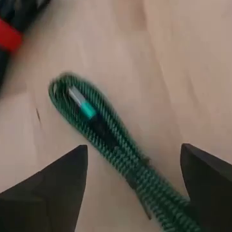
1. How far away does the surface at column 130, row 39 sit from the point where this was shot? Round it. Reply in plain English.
The camera depth at the surface at column 130, row 39 is 14 cm.
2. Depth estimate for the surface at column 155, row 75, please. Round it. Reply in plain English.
The surface at column 155, row 75 lies at roughly 13 cm from the camera.
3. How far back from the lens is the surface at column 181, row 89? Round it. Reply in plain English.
The surface at column 181, row 89 sits 13 cm from the camera.
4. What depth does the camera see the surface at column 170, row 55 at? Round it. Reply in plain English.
The distance from the camera to the surface at column 170, row 55 is 13 cm.
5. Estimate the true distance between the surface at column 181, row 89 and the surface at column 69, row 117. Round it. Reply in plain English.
The straight-line distance between the surface at column 181, row 89 and the surface at column 69, row 117 is 7 cm.
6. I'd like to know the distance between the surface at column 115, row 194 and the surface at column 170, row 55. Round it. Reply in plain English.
In the real scene, the surface at column 115, row 194 and the surface at column 170, row 55 are separated by 9 cm, point to point.
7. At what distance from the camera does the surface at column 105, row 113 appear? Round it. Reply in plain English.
The depth of the surface at column 105, row 113 is 12 cm.
